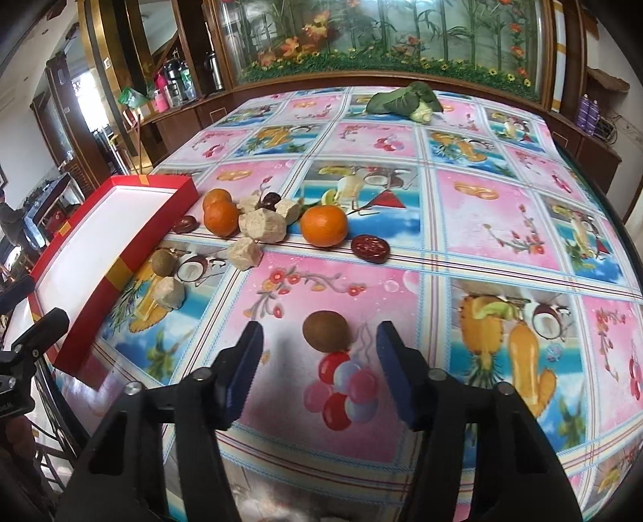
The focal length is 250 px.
Give me the depth of pixel column 179, row 215. Report lengths in cm. A rough figure will do. Return JSON.
Answer: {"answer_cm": 24}
From the camera, how far is pixel column 485, row 306? Report lengths in cm. A rough figure will do. Return JSON.
Answer: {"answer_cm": 14}
is pixel column 203, row 332 more distant from the lens than pixel column 396, row 349
Return JSON.
Answer: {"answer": true}
